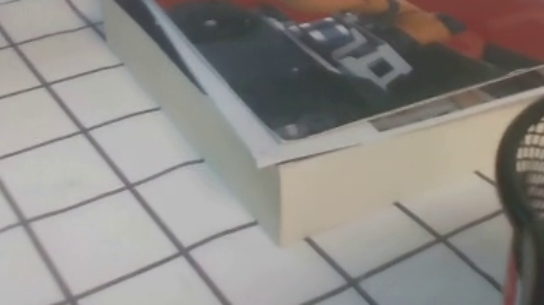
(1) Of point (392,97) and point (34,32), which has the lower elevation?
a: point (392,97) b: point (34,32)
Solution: b: point (34,32)
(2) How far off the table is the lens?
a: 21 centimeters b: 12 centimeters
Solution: a: 21 centimeters
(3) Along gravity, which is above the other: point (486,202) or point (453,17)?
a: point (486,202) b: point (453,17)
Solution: b: point (453,17)
